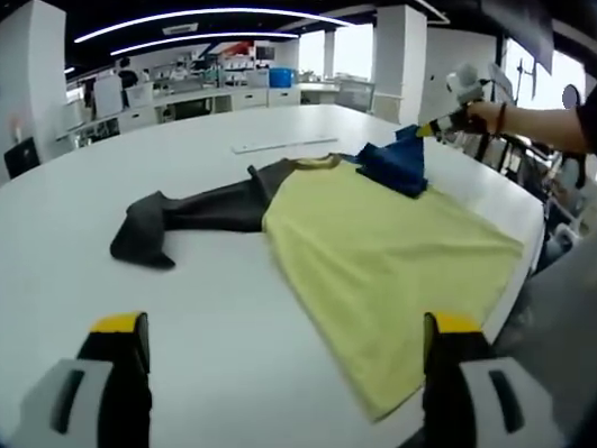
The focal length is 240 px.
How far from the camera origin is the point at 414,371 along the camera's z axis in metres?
0.155

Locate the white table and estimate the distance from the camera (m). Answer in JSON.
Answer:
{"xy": [218, 290], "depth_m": 0.222}

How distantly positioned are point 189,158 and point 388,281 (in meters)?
0.494

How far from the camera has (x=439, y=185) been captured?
445 millimetres

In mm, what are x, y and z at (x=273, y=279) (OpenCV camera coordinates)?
(-25, 57, 239)

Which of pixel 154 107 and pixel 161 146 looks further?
pixel 154 107

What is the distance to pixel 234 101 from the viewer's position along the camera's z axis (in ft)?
7.111

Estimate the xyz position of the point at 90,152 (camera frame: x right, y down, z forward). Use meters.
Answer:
(-0.814, -0.279, 0.631)

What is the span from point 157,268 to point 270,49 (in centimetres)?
586.5

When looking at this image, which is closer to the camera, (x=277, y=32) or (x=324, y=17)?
(x=324, y=17)

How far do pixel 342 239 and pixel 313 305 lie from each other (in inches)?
4.07

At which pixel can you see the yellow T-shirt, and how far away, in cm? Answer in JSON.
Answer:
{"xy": [387, 262], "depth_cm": 26.0}

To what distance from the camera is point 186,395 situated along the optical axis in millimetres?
132

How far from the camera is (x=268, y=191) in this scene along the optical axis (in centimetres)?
36.7

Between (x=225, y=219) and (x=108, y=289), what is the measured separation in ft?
0.582

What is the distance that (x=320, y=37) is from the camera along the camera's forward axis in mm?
5317

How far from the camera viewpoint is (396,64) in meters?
3.436

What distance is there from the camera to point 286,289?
0.230 m

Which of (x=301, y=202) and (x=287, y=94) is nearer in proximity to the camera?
(x=301, y=202)
